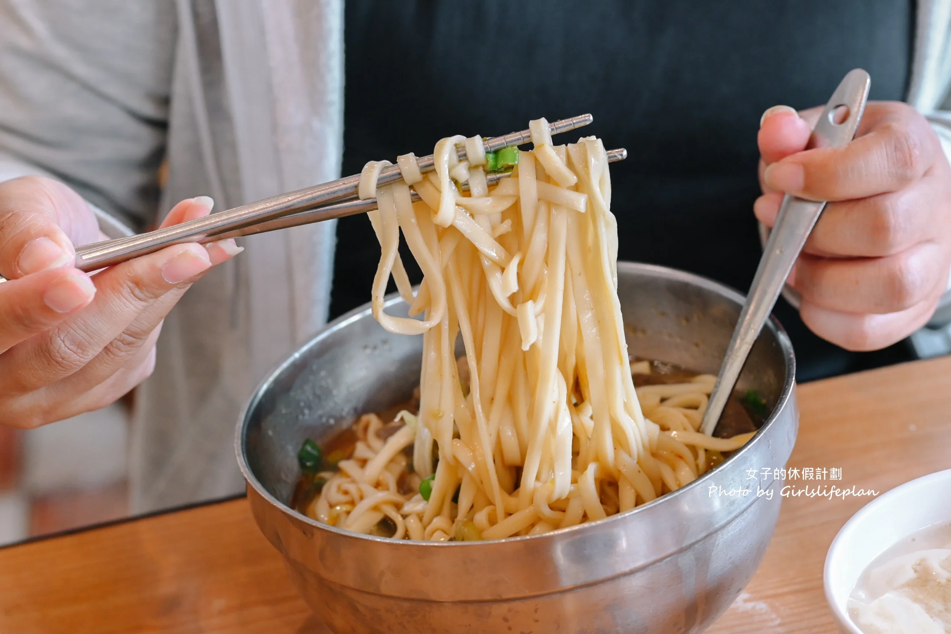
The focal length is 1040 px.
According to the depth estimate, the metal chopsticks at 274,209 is 12 inches from the camera.
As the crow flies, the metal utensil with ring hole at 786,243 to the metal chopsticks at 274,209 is 7 inches.
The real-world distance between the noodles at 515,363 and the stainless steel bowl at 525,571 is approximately 4 inches.
